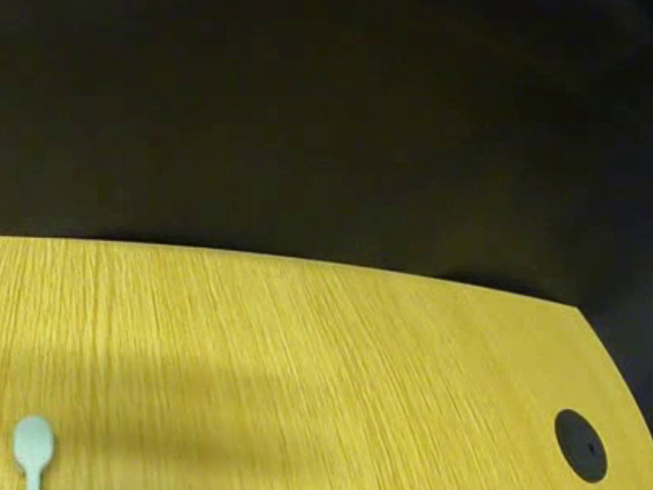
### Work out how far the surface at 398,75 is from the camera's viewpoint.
Roughly 23.5 cm

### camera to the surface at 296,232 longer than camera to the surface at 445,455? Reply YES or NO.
YES

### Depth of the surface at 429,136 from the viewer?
Roughly 26.7 cm

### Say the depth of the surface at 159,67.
Roughly 19.8 cm

